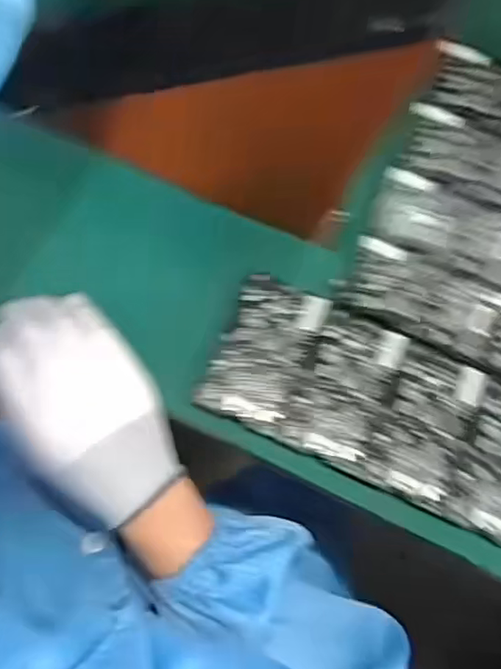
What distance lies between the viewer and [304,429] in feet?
1.228

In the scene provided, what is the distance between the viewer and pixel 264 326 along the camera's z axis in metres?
0.391

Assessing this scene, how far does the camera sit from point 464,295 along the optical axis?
17.01 inches

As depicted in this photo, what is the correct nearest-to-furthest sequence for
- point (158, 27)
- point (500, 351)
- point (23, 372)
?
point (23, 372), point (500, 351), point (158, 27)

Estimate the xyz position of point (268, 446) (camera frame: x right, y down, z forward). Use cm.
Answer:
(1.0, 7.5, 37.1)

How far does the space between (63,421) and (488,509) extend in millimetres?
276

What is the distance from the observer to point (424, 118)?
1.545ft

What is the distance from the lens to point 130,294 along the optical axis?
380 millimetres

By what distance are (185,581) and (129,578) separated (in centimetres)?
7.7

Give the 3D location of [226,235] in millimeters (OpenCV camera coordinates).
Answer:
(-19, -60, 385)

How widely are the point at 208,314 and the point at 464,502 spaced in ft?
0.666

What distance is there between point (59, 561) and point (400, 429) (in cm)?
26.3

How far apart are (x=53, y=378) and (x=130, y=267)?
91 millimetres

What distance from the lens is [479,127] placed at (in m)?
0.474

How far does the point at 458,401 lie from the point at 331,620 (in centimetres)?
16.8

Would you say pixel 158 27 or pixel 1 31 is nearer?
pixel 1 31

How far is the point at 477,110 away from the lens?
481 millimetres

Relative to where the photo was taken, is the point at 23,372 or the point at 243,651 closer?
the point at 243,651

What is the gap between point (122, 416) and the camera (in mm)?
353

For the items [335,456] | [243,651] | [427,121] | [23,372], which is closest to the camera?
[243,651]

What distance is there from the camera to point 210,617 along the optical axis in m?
0.333

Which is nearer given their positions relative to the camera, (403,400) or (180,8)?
(403,400)

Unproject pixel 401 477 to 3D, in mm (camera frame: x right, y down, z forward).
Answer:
(93, 95, 379)
